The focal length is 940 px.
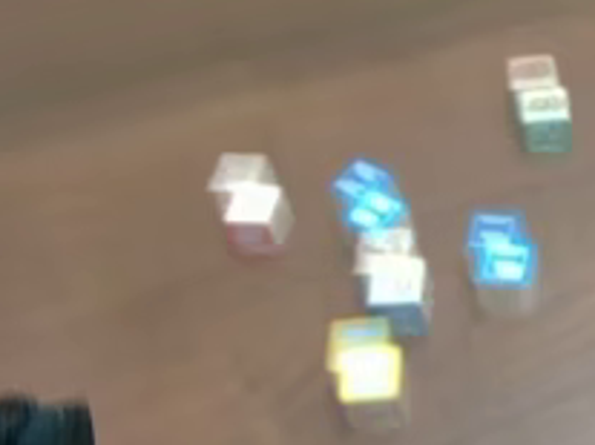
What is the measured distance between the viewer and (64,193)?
67.2 centimetres

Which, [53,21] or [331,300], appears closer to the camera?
[331,300]

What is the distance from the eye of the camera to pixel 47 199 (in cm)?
67.2

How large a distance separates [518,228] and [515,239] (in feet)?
0.098

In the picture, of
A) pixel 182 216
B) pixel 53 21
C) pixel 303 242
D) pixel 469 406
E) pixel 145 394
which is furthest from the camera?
pixel 53 21

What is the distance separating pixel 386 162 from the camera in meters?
0.611

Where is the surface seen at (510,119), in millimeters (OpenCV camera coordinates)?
(140, -68, 605)

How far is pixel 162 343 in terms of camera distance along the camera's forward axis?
0.567 metres

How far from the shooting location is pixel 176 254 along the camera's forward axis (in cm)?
60.9

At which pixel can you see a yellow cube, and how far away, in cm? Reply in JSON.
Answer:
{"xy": [360, 366], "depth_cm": 48.2}

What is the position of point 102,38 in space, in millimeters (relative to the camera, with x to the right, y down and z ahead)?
(-138, -135, 713)

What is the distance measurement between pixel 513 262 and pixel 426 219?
0.084 metres

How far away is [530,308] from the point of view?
20.01 inches

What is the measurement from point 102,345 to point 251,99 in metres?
0.206

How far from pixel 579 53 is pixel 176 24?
0.959ft

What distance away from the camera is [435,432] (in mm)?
480

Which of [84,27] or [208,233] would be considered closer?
[208,233]

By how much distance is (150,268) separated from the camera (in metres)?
0.607
